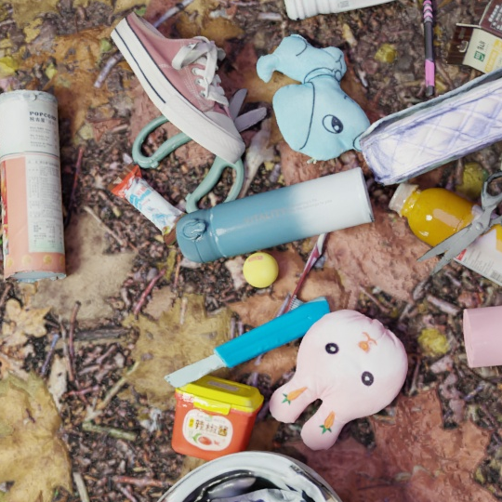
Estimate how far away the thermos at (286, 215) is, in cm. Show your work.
Edge pixels: (176, 243), (369, 195)
Actual span across the line of sight ≈ 22.3 cm
Span in pixels = √((369 - 176)² + (243 - 195)²) = 199 px
Focal length ≈ 850 px
Depth = focal length · actual span / span in pixels = 850 · 22.3 / 199 = 95.3 cm
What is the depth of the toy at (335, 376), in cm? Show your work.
Edge pixels: (394, 334), (303, 442)
Actual span across the line of sight ≈ 15.8 cm
Span in pixels = √((394 - 303)² + (442 - 334)²) = 141 px
Depth = focal length · actual span / span in pixels = 850 · 15.8 / 141 = 95.2 cm
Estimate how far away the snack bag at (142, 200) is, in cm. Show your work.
Edge pixels: (117, 181), (174, 240)
Actual span across the line of sight ≈ 9.6 cm
Span in pixels = √((174 - 117)² + (240 - 181)²) = 82 px
Depth = focal length · actual span / span in pixels = 850 · 9.6 / 82 = 99.5 cm
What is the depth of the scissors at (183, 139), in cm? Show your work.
Edge pixels: (130, 156), (267, 111)
Actual span across the line of sight ≈ 17.1 cm
Span in pixels = √((267 - 130)² + (156 - 111)²) = 144 px
Depth = focal length · actual span / span in pixels = 850 · 17.1 / 144 = 100.9 cm
